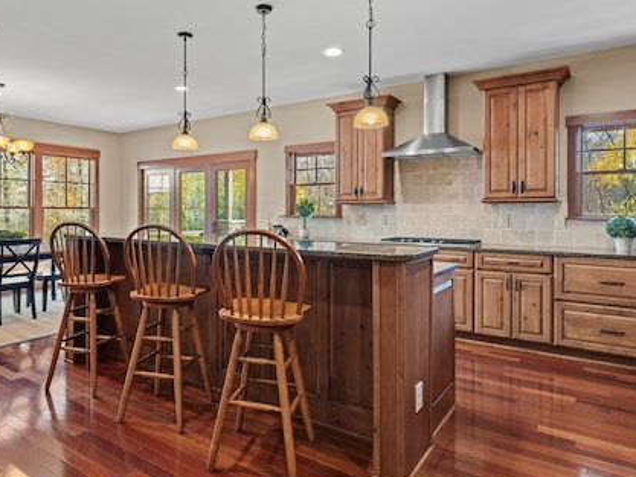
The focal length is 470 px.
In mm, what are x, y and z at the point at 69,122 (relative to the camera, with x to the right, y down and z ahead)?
(-3953, -1842, 7089)

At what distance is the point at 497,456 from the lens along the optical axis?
8.17 feet

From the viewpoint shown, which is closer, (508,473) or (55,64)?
(508,473)

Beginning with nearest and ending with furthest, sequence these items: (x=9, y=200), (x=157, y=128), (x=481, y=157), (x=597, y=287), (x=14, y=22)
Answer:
(x=14, y=22)
(x=597, y=287)
(x=481, y=157)
(x=9, y=200)
(x=157, y=128)

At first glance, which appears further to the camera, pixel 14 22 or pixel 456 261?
pixel 456 261

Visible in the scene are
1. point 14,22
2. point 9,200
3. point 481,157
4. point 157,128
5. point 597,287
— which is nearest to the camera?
point 14,22

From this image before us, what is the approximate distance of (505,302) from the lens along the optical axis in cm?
433

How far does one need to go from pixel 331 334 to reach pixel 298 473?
71cm

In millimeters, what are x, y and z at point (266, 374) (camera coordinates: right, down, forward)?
(-321, 808, 2869)

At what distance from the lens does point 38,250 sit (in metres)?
4.99

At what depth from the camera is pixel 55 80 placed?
484 cm

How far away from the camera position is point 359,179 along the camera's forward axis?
5368 mm

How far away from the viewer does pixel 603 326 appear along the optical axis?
3.99 m

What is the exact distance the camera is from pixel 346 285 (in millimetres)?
2598

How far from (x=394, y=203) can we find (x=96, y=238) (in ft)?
11.0

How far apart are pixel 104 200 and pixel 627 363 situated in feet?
24.2

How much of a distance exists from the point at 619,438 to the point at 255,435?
1.94m

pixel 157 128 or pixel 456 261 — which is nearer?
pixel 456 261

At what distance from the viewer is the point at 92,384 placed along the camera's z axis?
2971 millimetres

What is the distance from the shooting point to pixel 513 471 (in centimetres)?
235

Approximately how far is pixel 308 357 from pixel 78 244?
2.02 meters

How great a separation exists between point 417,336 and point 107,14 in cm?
307

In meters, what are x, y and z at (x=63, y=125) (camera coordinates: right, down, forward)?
(-4.08, -1.81, 7.13)
